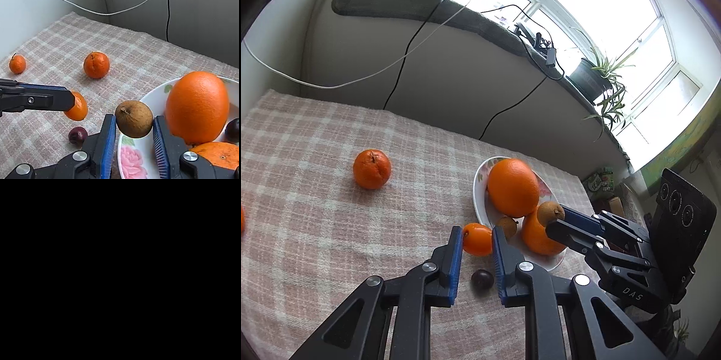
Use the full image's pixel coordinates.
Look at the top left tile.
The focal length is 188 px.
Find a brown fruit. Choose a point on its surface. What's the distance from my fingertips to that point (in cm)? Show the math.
Where the fingertips would meet: at (133, 125), depth ≈ 12.9 cm
Brown fruit: at (134, 119), depth ≈ 11.4 cm
Ahead = object depth - fingertip depth = 11.4 - 12.9 = -1.5 cm
Right of the fingertips ≈ 0.0 cm
Down from the fingertips ≈ -0.8 cm
Distance = sqrt(ahead^2 + right^2 + down^2) = sqrt((-1.5)^2 + 0.0^2 + (-0.8)^2) = 1.7 cm
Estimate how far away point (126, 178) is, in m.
0.147
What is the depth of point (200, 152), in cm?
13.1
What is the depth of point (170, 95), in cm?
18.1
